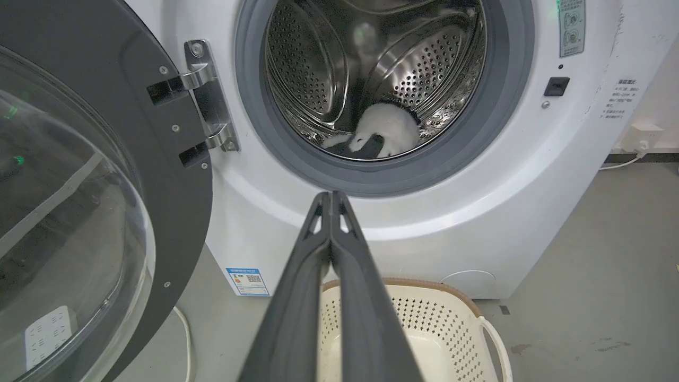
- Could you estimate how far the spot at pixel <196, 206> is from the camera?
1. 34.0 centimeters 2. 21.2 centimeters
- 1
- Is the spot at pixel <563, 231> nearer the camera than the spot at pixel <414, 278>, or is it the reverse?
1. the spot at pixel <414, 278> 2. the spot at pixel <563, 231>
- 1
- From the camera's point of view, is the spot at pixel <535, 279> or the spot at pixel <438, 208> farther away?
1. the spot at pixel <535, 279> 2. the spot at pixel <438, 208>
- 1
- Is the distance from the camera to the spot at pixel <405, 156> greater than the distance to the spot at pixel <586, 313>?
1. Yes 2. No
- 2
